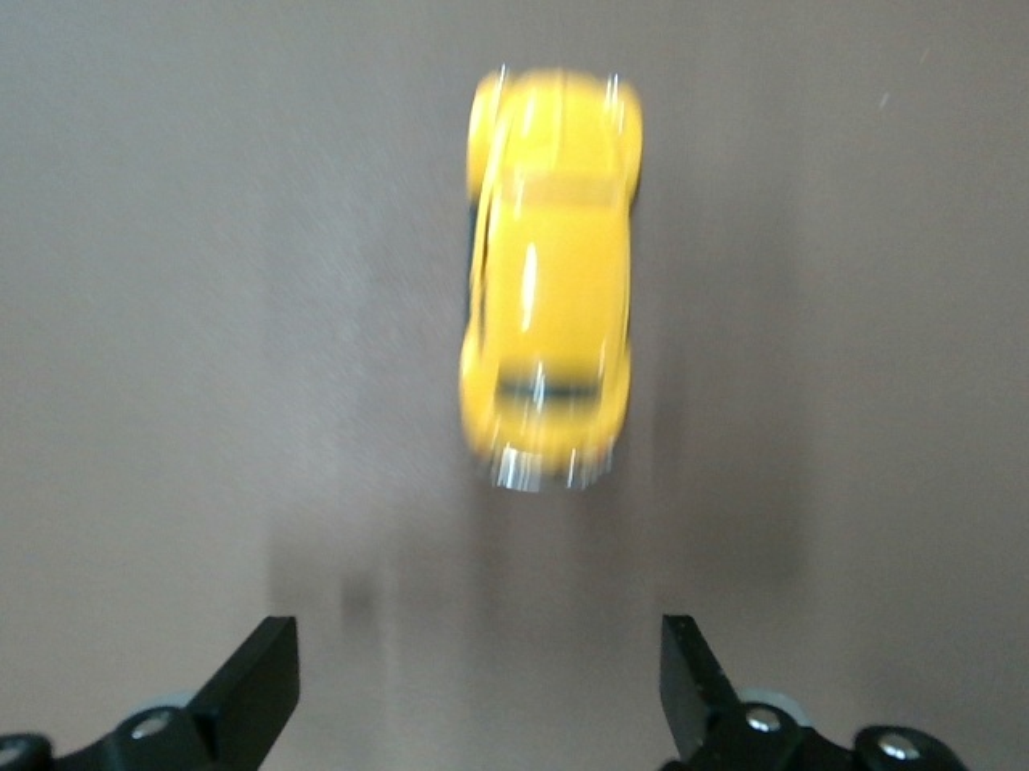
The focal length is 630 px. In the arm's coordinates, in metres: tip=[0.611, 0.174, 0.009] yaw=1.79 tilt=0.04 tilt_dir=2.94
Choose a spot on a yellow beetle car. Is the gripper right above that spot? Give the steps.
Yellow beetle car: at (555, 137)
Going straight down, the gripper lands at: (483, 598)
Error right in the picture ~ 0.020 m
Error up in the picture ~ 0.124 m
Picture right, in the arm's axes = (cos(yaw), sin(yaw)) = (cos(1.79), sin(1.79)) = (-0.217, 0.976)
Picture up, in the arm's axes = (-sin(yaw), cos(yaw)) = (-0.976, -0.217)
Move = error right * picture right + error up * picture up = 0.020 * (-0.217, 0.976) + 0.124 * (-0.976, -0.217) = (-0.125, -0.007) m
Target = tip + move = (0.611, 0.174) + (-0.125, -0.007) = (0.486, 0.167) m
Length of the move = sqrt((-0.125)**2 + (-0.007)**2) = 0.125 m
Lined up (within 0.02 m)? 0.125 >= 0.02, so no
